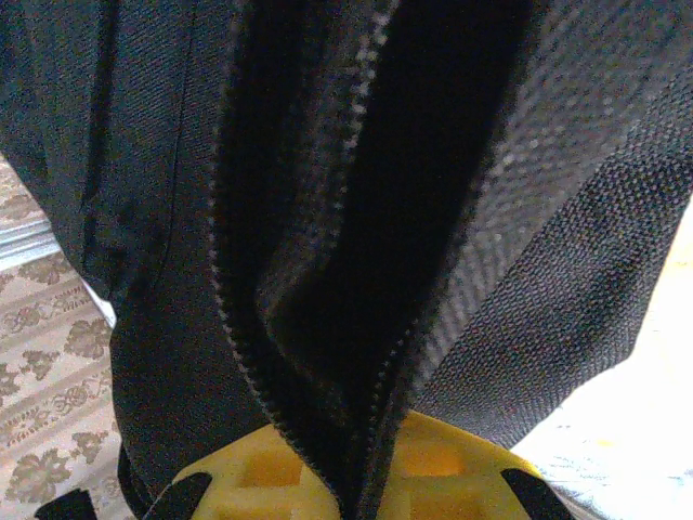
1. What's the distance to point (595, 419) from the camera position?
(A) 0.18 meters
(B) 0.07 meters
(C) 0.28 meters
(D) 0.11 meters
(A) 0.18 meters
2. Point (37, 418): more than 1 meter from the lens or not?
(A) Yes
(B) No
(B) No
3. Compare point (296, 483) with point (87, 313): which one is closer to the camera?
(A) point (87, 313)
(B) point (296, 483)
(B) point (296, 483)
